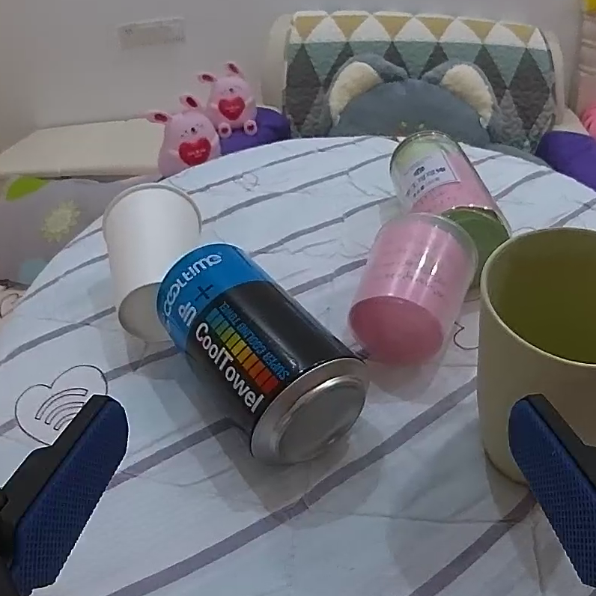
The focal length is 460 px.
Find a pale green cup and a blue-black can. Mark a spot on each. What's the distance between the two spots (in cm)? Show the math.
Pale green cup: pixel (576, 311), depth ≈ 18.9 cm
Blue-black can: pixel (289, 382), depth ≈ 17.6 cm
Offset in the image plane ≈ 13.4 cm
Depth offset = 18.9 − 17.6 = 1.3 cm
Distance = √(offset in the image plane² + depth offset²) = √(13.4² + 1.3²) = 13.5 cm
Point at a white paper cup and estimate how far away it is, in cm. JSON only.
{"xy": [152, 224], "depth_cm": 27.7}
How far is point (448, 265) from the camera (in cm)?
24.8
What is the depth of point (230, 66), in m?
0.924
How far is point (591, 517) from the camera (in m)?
0.066
